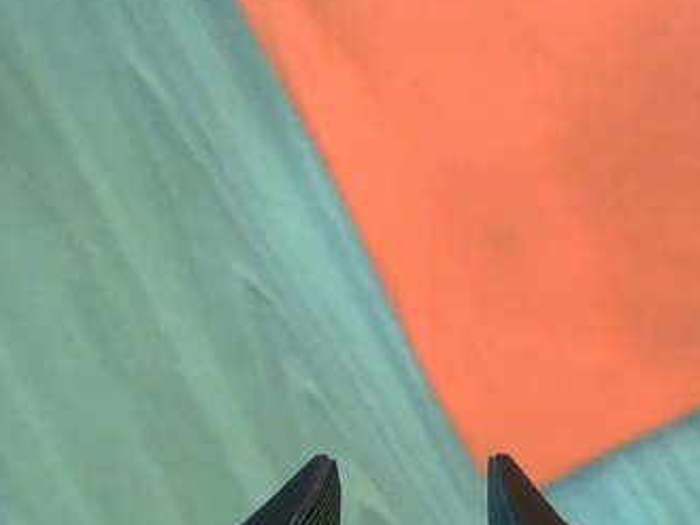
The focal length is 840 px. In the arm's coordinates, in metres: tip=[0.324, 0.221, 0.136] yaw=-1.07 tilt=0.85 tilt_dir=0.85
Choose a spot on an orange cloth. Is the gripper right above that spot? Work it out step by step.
Orange cloth: at (660, 113)
Where the gripper would land: (567, 393)
Error right in the picture ≈ 0.028 m
Error up in the picture ≈ 0.082 m
Picture right, in the arm's axes = (cos(yaw), sin(yaw)) = (cos(-1.07), sin(-1.07)) = (0.480, -0.877)
Picture up, in the arm's axes = (-sin(yaw), cos(yaw)) = (0.877, 0.480)
Move = error right * picture right + error up * picture up = 0.028 * (0.480, -0.877) + 0.082 * (0.877, 0.480) = (0.085, 0.015) m
New position = tip + move = (0.324, 0.221) + (0.085, 0.015) = (0.409, 0.236) m
Distance to move = sqrt(0.085^2 + 0.015^2) = 0.086 m
Lined up (within 0.02 m)? 0.086 >= 0.02, so no
